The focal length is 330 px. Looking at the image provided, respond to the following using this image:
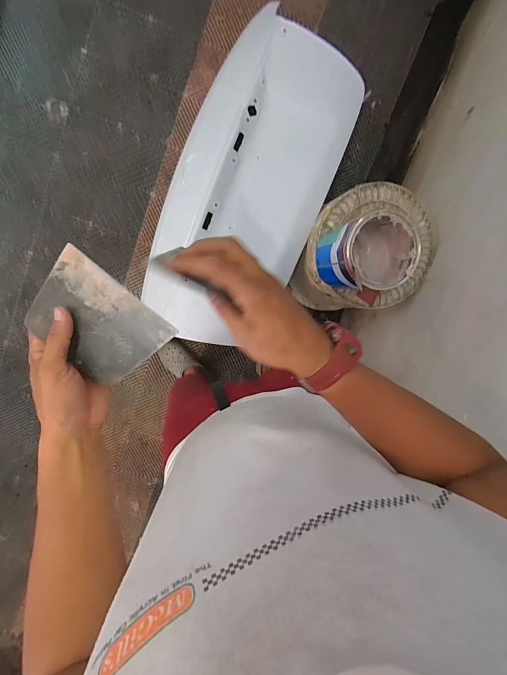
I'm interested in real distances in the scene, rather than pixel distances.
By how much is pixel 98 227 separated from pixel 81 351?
119.1 cm

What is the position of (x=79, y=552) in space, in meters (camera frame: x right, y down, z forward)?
(-0.174, 0.215, 0.325)

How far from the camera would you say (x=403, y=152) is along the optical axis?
1531mm

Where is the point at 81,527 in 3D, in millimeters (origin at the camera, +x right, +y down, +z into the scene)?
(-175, 193, 331)

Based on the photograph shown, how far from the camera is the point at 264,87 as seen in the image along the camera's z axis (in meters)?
0.89

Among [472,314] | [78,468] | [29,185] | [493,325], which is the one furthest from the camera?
[29,185]

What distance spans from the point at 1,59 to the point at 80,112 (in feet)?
1.11

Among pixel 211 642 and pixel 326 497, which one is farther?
pixel 326 497

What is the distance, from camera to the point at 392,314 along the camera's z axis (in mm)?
1021

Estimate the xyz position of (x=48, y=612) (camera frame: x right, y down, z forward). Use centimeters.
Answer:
(-19.7, 26.5, 31.3)

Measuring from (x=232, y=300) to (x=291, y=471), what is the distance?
0.18 meters

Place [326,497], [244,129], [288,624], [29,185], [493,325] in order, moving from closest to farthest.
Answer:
[288,624], [326,497], [493,325], [244,129], [29,185]

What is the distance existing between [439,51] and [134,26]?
127.4 centimetres

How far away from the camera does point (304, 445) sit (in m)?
0.37

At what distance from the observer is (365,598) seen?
0.19 m

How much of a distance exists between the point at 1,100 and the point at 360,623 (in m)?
1.83

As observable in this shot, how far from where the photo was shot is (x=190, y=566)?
0.24 meters

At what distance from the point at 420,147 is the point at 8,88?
1.61 m

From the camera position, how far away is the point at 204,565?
0.798 ft

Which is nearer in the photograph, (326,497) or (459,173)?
(326,497)

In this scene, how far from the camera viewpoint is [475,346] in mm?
642

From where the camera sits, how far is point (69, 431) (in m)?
0.34

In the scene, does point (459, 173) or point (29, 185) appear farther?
point (29, 185)
